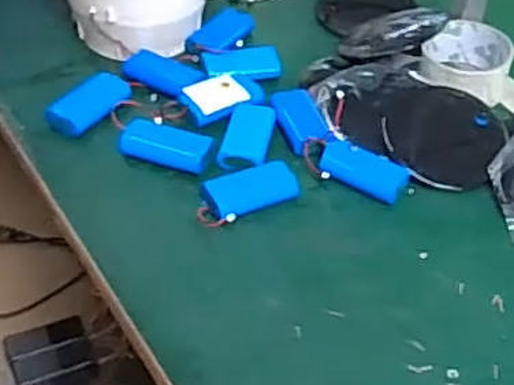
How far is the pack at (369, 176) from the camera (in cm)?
61.6
